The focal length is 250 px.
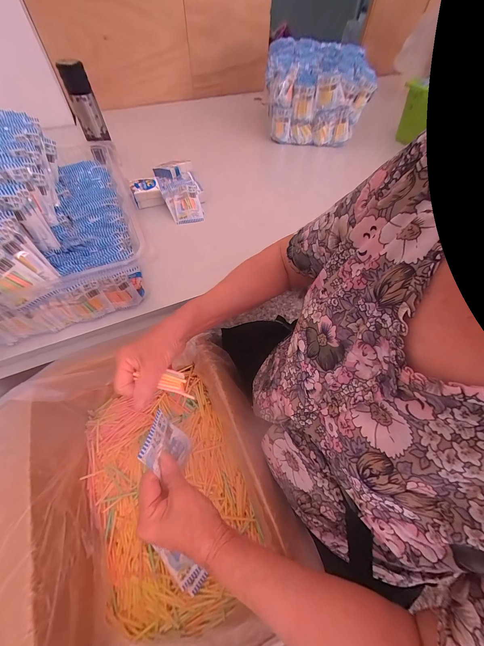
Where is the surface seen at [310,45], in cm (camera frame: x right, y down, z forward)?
(25.3, -102.5, 90.8)

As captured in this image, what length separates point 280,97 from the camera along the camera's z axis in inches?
30.19

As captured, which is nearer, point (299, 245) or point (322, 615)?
point (322, 615)

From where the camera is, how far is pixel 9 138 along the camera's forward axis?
434 mm

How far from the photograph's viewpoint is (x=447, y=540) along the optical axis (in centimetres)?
17.5

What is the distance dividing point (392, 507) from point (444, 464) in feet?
0.24

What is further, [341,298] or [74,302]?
[74,302]

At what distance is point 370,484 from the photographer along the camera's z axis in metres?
0.21

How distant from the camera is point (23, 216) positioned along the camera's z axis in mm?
354

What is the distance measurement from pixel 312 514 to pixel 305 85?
108.1 cm

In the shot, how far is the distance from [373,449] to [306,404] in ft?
0.26

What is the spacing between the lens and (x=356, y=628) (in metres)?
0.20

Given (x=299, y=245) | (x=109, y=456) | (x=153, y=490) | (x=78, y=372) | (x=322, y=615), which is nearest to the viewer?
(x=322, y=615)

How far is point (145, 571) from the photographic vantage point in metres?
0.39

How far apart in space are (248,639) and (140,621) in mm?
214

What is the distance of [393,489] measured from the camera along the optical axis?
0.640 ft

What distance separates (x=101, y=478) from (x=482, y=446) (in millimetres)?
547

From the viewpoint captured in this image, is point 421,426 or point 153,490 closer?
point 421,426

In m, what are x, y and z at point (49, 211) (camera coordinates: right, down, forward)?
(-0.342, -0.198, 0.435)

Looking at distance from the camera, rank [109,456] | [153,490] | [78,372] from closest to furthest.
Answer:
[153,490] → [78,372] → [109,456]

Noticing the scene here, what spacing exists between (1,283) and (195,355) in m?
0.28

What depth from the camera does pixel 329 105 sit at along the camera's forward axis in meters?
0.77

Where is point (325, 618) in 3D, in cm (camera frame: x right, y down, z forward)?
(7.0, 25.0, 20.8)
